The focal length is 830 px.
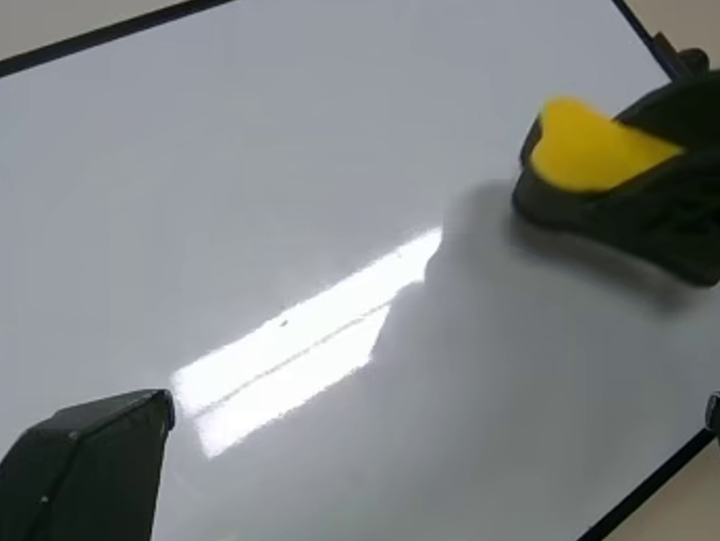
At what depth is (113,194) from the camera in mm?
216

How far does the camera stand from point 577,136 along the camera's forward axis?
22.3 cm

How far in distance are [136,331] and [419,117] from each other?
0.11m

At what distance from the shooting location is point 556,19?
0.974ft

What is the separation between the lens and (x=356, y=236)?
0.778ft

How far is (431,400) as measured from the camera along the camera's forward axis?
0.23 meters

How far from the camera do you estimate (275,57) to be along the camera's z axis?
255 mm

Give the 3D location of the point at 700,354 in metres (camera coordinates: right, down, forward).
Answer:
(0.109, 0.027, 0.259)

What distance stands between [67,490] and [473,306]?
0.593ft

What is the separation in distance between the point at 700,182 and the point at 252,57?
0.13 meters

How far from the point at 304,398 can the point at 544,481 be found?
0.240ft

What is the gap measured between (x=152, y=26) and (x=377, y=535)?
156 mm

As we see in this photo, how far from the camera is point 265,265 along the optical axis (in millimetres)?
223

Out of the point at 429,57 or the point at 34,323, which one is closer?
the point at 34,323

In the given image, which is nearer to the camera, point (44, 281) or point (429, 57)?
point (44, 281)

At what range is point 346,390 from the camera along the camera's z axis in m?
0.22

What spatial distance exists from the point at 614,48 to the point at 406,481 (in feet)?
0.59

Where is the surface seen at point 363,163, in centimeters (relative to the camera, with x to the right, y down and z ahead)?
(0.1, -3.2, 24.9)

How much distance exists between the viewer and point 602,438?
238mm

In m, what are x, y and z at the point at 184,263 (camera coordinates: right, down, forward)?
(-0.046, -0.002, 0.215)
